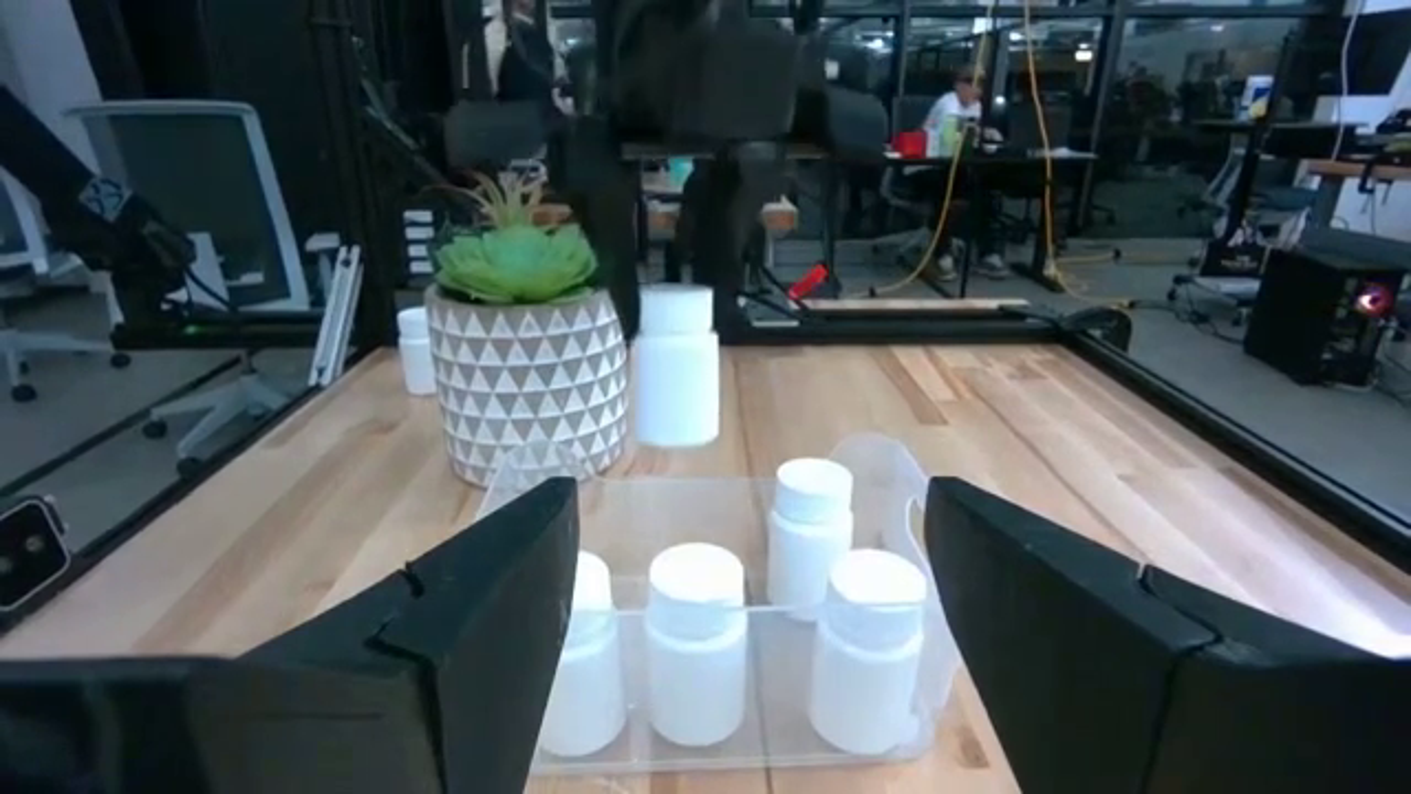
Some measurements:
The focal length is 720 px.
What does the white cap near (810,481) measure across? 3.5cm
